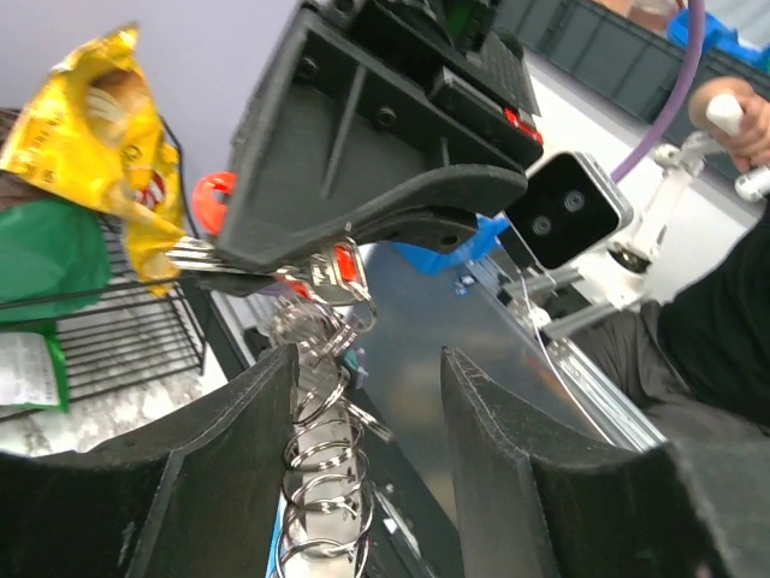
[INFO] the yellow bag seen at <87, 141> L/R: Left.
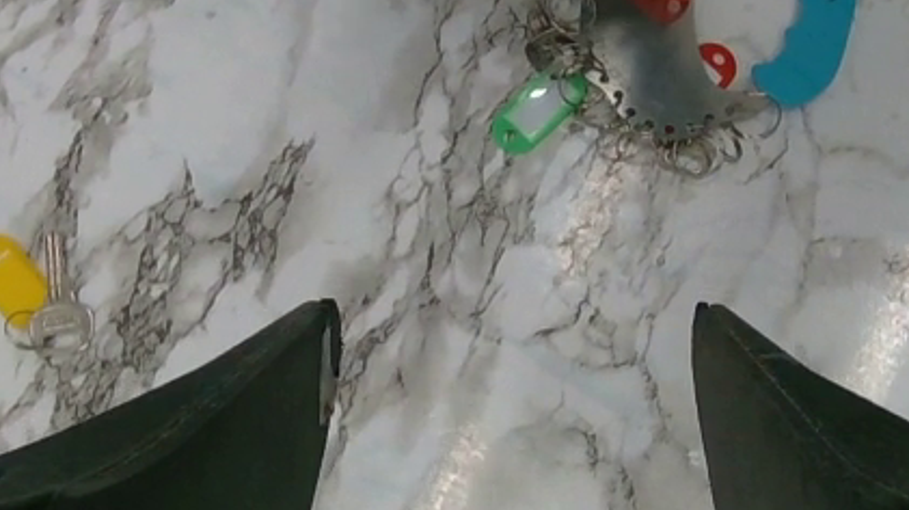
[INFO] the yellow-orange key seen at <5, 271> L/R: Left.
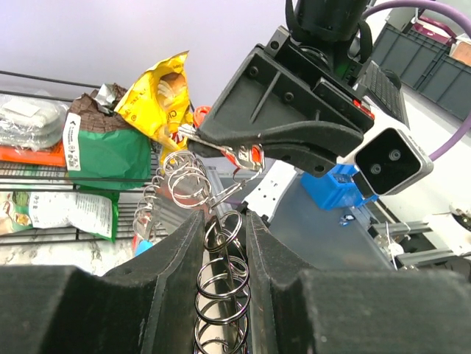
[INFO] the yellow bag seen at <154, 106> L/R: Left.
